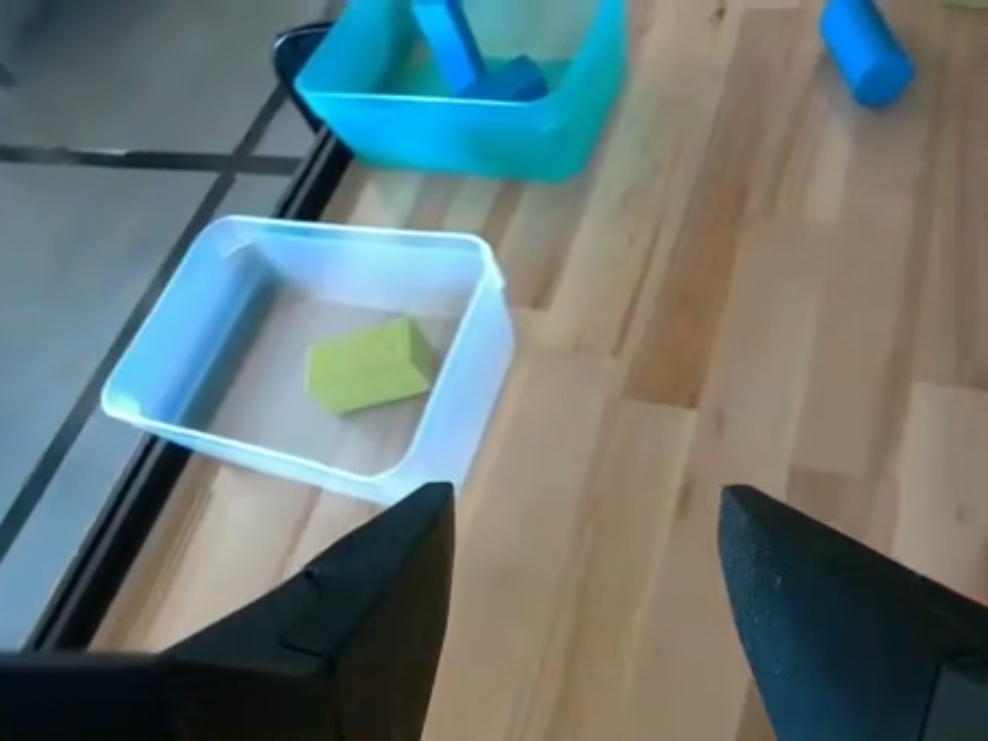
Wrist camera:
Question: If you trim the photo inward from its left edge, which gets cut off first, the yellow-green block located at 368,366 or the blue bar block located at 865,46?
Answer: The yellow-green block.

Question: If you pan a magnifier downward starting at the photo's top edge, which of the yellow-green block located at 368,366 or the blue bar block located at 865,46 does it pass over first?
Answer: The blue bar block.

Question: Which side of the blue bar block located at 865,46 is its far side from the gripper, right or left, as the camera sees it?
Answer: Right.

